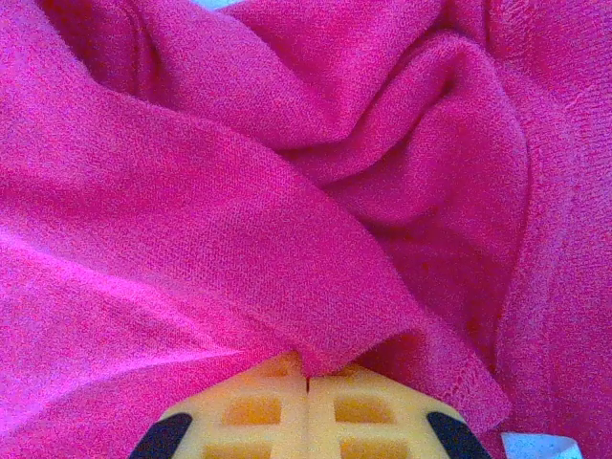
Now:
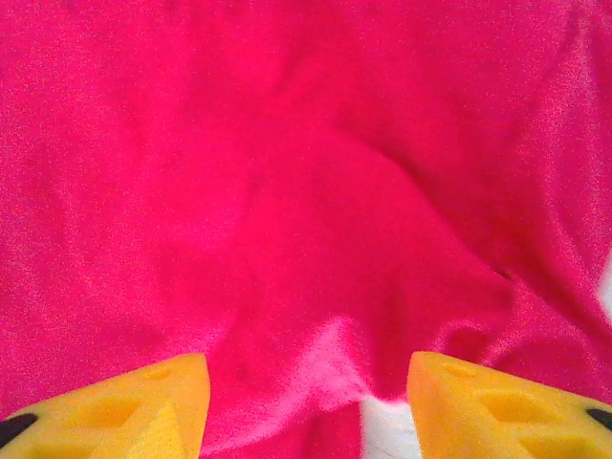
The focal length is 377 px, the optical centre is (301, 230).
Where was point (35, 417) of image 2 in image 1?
on the gripper
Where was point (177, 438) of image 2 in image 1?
on the gripper
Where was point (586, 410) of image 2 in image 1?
on the gripper
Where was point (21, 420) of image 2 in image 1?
on the gripper
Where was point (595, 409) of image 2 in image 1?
on the gripper
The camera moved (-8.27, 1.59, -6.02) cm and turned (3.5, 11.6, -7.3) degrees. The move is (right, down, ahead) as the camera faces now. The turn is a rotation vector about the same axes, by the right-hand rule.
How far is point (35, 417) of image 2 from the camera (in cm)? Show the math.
Match in image 1: it moves with the camera, so can't triangulate
Depth by eye ~ 6.4 cm
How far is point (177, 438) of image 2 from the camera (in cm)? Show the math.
Match in image 1: it moves with the camera, so can't triangulate
Depth by eye ~ 7.4 cm
